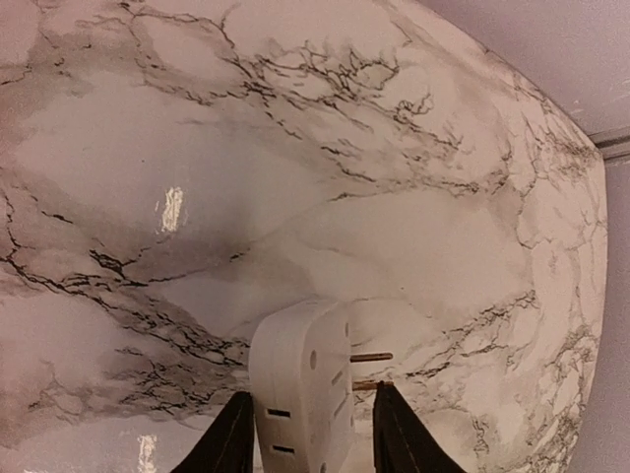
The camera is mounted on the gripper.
[request] Say the depth of the plug at [295, 374]. Report lengths in cm. Reply in plain English.
[reply] The plug at [295, 374] is at a depth of 8.5 centimeters.
[request] Quick check: how far is the spot at [293, 445] from the plug at [295, 374] (cm)? Reply in plain English.
[reply] Between the spot at [293, 445] and the plug at [295, 374], the distance is 2.4 centimeters.
[request] For my depth test, please say which of the spot at [300, 453] and the spot at [315, 154] is the farther object. Reply in plain English.
[reply] Comparing how far the spot at [300, 453] and the spot at [315, 154] are from the camera, the farther is the spot at [315, 154].
